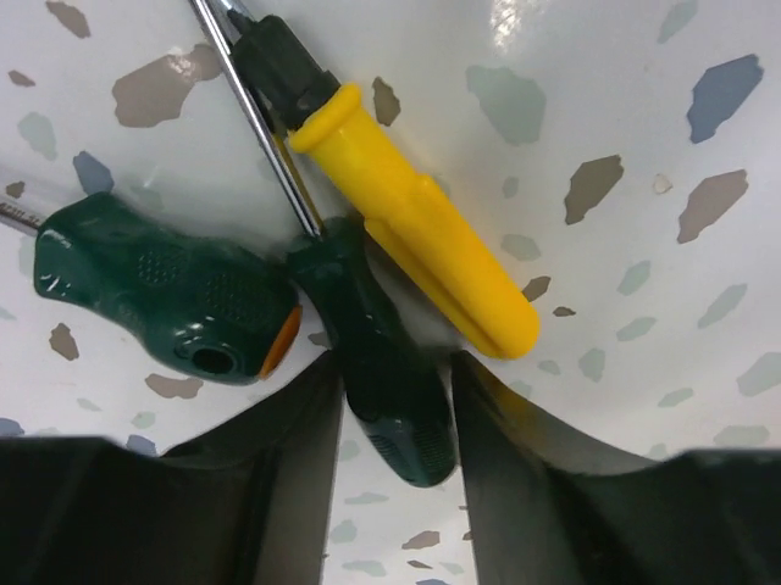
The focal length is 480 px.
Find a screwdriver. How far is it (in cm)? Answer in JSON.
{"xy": [394, 389], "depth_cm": 12.9}
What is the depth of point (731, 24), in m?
0.097
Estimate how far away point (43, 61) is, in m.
0.104
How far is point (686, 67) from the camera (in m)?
0.102
